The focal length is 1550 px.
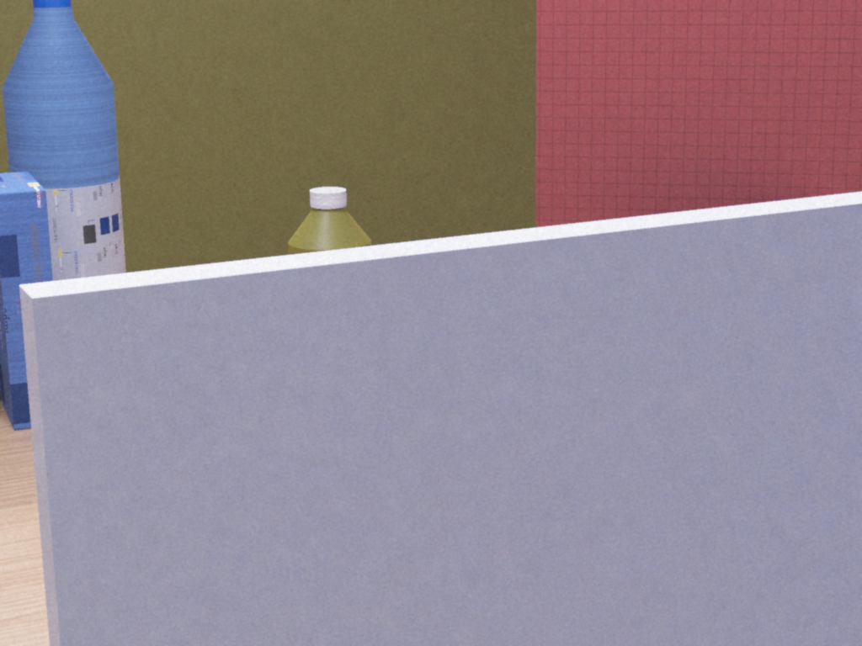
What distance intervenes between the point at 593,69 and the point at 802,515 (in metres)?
3.31

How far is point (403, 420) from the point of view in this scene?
55.1 cm

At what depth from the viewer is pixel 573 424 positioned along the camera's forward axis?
583 mm

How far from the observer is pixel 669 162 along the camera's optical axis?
153.22 inches

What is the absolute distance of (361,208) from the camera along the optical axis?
187.4cm

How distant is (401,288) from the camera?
538 millimetres

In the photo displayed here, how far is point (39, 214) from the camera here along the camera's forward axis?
3.625 ft

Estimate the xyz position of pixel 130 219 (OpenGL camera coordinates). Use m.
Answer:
(-0.340, 0.117, -1.753)

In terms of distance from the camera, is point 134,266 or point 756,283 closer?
point 756,283

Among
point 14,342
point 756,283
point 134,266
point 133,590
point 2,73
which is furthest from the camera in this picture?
point 134,266

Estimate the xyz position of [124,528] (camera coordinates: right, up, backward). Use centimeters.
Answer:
(-10.2, -6.8, -51.4)

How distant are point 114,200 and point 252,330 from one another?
78.2 centimetres

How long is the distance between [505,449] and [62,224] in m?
0.75

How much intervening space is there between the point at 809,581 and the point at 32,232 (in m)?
0.66

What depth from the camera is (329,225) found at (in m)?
1.27

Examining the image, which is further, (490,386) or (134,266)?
(134,266)

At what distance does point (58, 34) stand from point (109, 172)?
0.12 meters

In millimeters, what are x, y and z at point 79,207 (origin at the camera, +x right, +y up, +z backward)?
(-282, 93, -1242)

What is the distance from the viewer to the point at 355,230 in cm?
127.8

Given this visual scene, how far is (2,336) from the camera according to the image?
1143mm

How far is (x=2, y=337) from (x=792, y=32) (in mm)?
2962

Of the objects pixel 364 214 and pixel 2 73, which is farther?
pixel 364 214

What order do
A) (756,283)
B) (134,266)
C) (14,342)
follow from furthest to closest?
(134,266), (14,342), (756,283)
